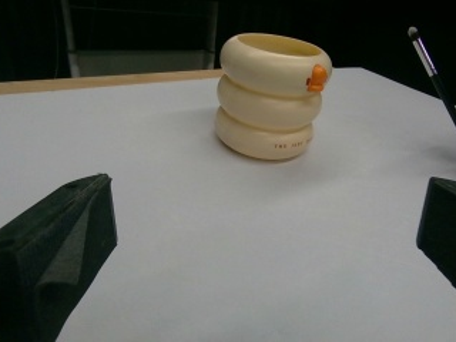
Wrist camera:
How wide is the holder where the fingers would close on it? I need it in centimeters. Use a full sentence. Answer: The breadth of the holder is about 9.8 centimeters.
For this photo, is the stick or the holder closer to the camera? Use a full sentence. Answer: Of the stick and the holder, the one in front from the camera's view is the holder.
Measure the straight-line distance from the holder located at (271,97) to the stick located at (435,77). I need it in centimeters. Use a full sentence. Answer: distance from the holder to the stick is roughly 18.4 centimeters
